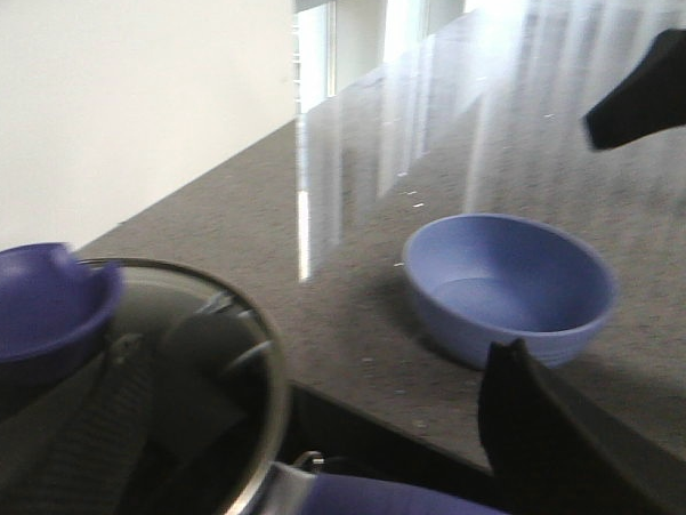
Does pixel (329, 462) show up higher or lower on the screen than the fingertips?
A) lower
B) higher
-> A) lower
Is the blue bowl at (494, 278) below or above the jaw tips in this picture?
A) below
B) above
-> B) above
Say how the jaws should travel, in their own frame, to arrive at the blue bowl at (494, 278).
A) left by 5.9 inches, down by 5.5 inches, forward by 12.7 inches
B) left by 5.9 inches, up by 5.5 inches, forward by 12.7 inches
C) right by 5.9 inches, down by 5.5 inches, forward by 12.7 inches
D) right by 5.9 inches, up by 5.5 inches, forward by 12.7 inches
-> C) right by 5.9 inches, down by 5.5 inches, forward by 12.7 inches
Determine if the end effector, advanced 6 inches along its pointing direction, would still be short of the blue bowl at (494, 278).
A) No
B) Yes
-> B) Yes
